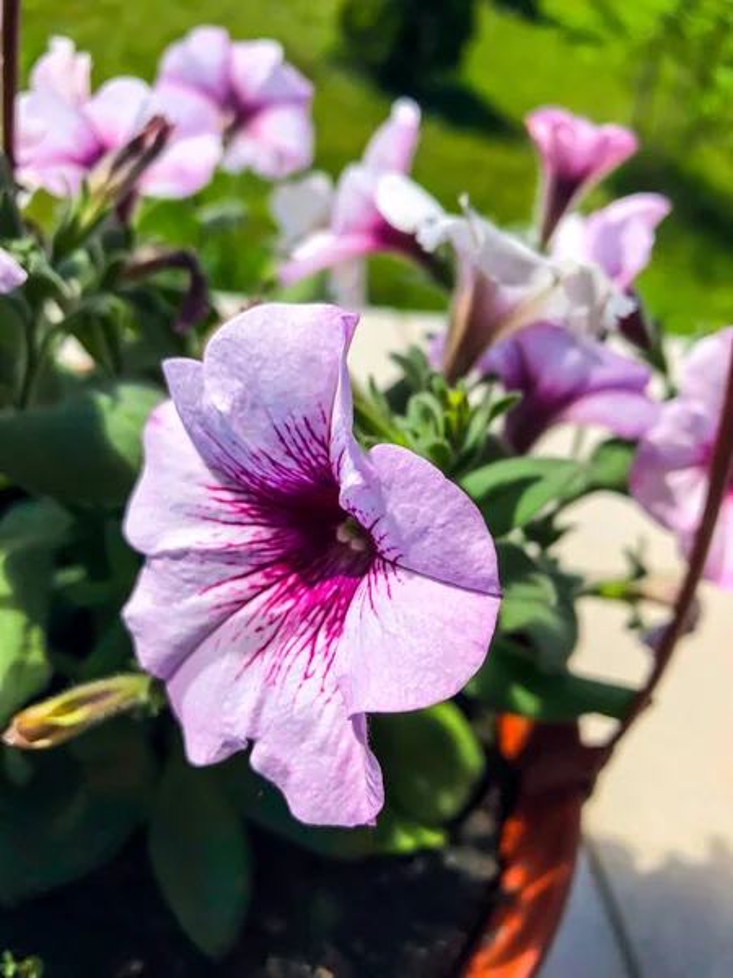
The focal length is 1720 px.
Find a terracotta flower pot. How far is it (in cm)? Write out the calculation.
Position in the image: (536, 846)
Endpoints: (510, 977), (559, 726)
Size in pixels = √((559 - 510)² + (977 - 726)²) = 256 px
Actual size ≈ 5.4 cm
Depth = focal length × actual size / size in pixels = 1720 × 5.4 / 256 = 36.3 cm
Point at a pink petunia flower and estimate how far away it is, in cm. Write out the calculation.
Position in the image: (300, 564)
Endpoints: (246, 315), (354, 823)
Size in pixels = √((354 - 246)² + (823 - 315)²) = 519 px
Actual size ≈ 8.5 cm
Depth = focal length × actual size / size in pixels = 1720 × 8.5 / 519 = 28.2 cm
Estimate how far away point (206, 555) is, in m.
0.29
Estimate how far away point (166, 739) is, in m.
0.37
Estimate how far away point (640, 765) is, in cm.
49.9
